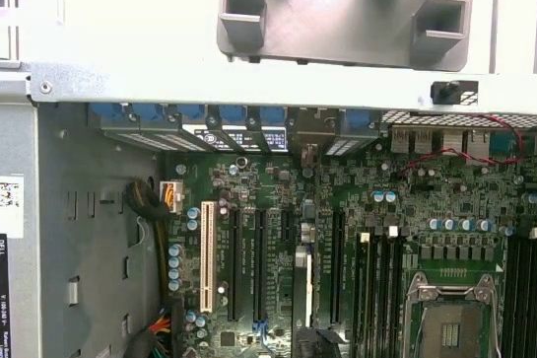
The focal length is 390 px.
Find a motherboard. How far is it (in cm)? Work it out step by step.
Pixel: (376, 247)
Edge pixels: (169, 245), (517, 262)
Apparent span = √((517 − 169)² + (262 − 245)²) = 348 px
Real span ≈ 28.0 cm
Depth = focal length × real span ÷ apparent span = 390 × 28.0 ÷ 348 = 31.4 cm
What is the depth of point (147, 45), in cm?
31.9
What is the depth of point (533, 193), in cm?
30.5
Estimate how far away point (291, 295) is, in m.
0.315
